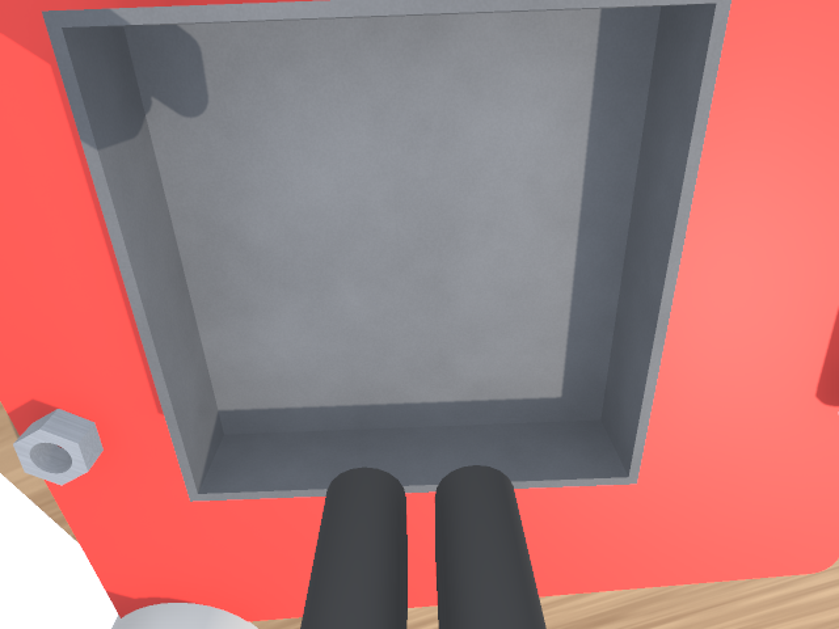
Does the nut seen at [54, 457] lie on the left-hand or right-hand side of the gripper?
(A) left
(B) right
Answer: A
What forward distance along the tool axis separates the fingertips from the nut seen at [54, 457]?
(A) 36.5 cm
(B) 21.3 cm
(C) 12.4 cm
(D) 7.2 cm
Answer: C
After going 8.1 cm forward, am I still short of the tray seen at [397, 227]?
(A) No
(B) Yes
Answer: B
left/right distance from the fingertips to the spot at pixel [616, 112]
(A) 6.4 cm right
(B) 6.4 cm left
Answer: A
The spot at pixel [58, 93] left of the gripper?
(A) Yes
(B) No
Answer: A
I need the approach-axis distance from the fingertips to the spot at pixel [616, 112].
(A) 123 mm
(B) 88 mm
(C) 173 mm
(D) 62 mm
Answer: A
